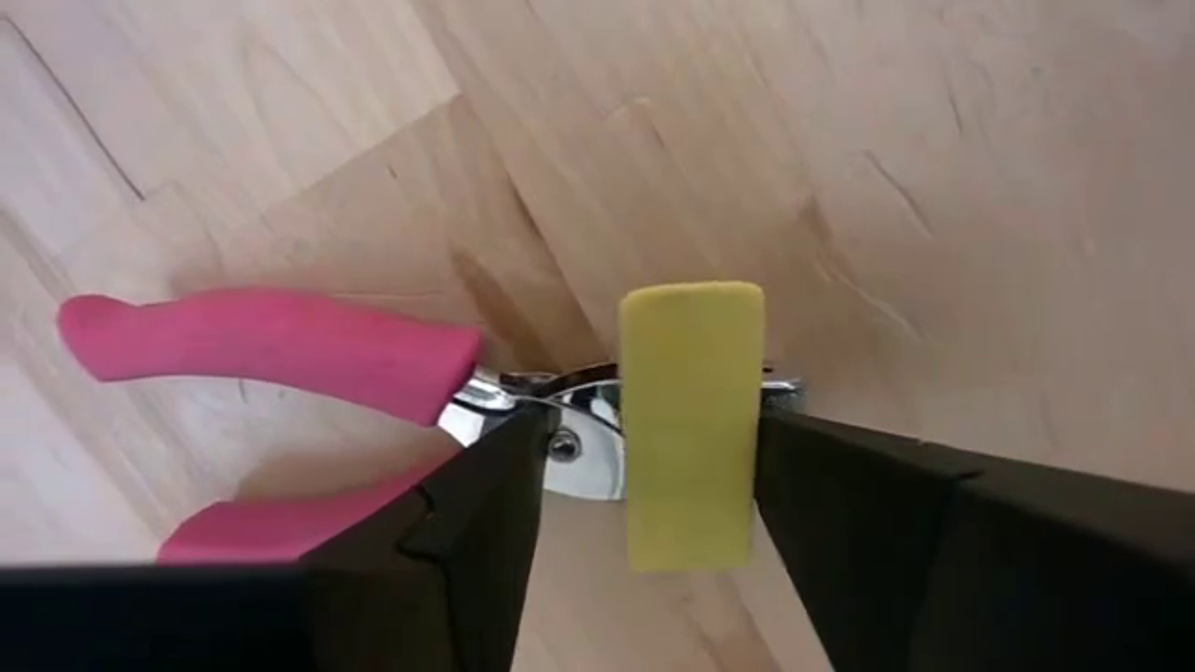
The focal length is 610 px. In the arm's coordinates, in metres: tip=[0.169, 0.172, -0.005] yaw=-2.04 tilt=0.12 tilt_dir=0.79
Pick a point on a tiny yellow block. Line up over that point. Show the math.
Tiny yellow block: at (691, 325)
Going straight down, the gripper lands at: (653, 436)
Gap right in the picture ≈ 0.005 m
Gap up in the picture ≈ 0.025 m
Picture right, in the arm's axes = (cos(yaw), sin(yaw)) = (cos(-2.04), sin(-2.04)) = (-0.452, -0.892)
Picture up, in the arm's axes = (-sin(yaw), cos(yaw)) = (0.892, -0.452)
Move = gap right * picture right + gap up * picture up = 0.005 * (-0.452, -0.892) + 0.025 * (0.892, -0.452) = (0.020, -0.016) m
Goal = tip + move = (0.169, 0.172) + (0.020, -0.016) = (0.189, 0.156) m
Length of the move = sqrt(0.020^2 + (-0.016)^2) = 0.026 m
Lined up before moving (within 0.02 m)? 0.026 >= 0.02, so no
